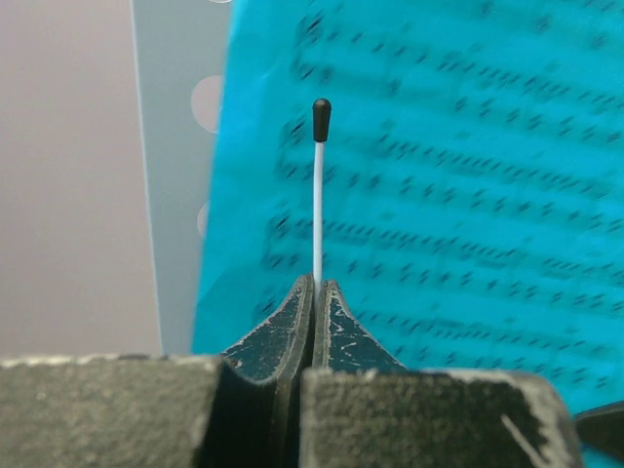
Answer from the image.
Estimate how far from the lens point column 612, row 19 is. Roughly is fine. -> Roughly 7 inches
Which is further into the scene, point column 131, row 281 or point column 490, row 188? -> Point column 131, row 281
Estimate depth: point column 421, row 79. Roughly is fine. -> Roughly 6 inches
Distance of point column 310, row 66 from the lens? Roughly is fine. -> Roughly 6 inches
distance from camera to point column 488, row 364? Roughly is fine. -> Roughly 8 inches
I'm wondering how far point column 310, row 66 is from point column 421, row 79. Roughly is fine. -> Roughly 2 inches
camera to point column 614, row 359 distance pls
Roughly is fine. -> Roughly 7 inches
